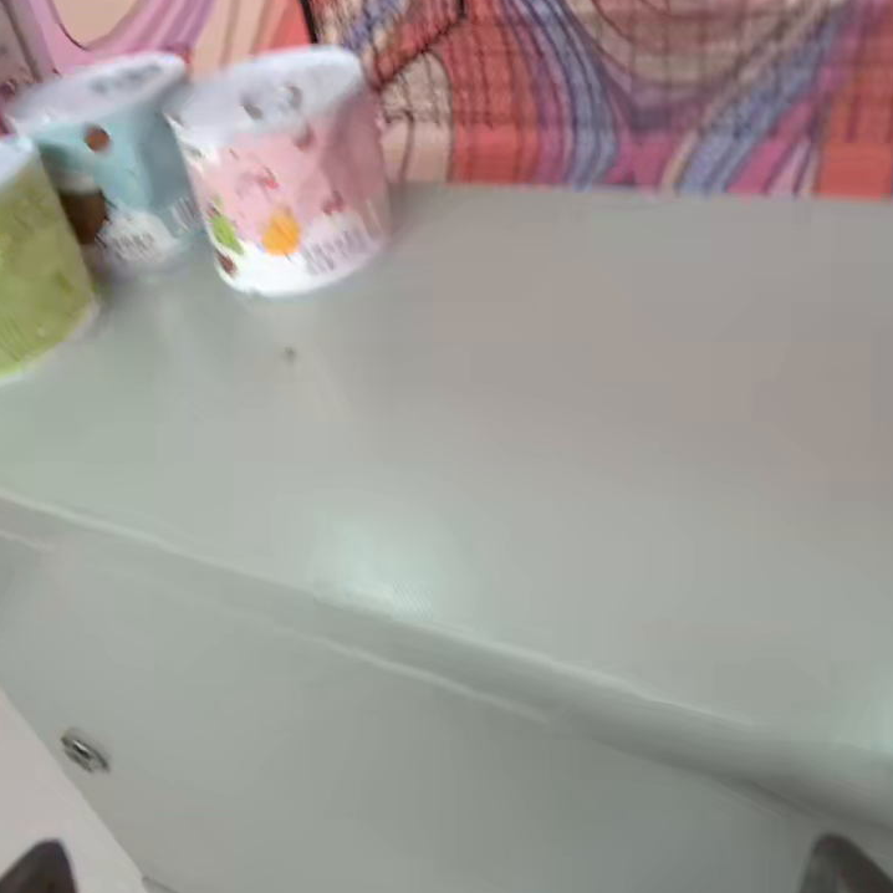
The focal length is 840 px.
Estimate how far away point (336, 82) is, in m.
0.303
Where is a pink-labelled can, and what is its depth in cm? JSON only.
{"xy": [277, 128], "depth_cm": 28.3}
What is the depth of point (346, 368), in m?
0.275
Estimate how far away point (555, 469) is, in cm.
22.0
